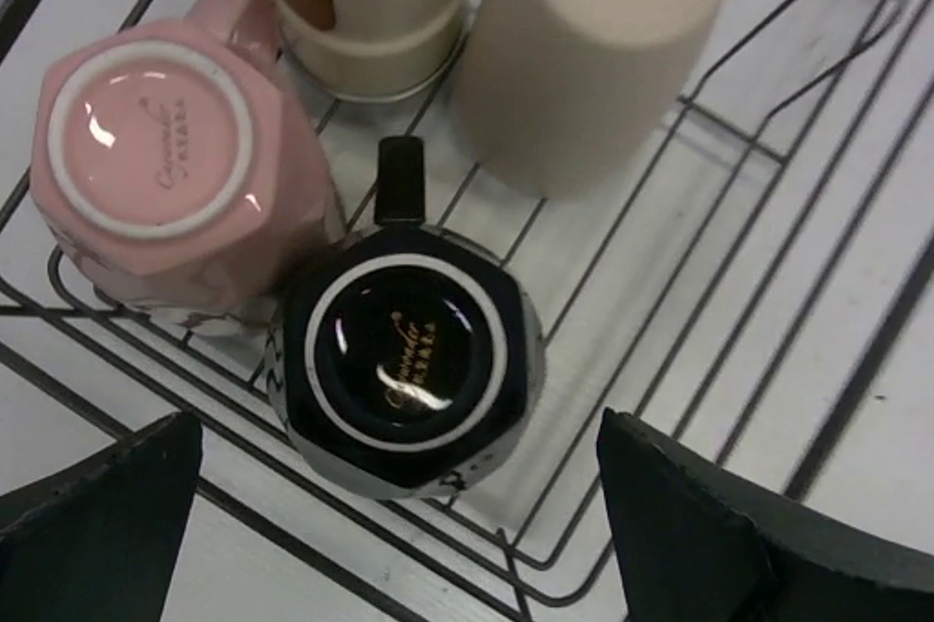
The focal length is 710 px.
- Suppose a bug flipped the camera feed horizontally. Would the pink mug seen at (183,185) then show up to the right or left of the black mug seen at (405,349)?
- Right
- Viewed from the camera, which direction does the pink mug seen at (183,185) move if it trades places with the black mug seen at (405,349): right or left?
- Right
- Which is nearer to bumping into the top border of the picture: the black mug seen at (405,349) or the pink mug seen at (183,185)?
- The pink mug
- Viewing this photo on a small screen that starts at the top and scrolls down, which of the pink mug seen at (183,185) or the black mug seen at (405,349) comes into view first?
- The pink mug
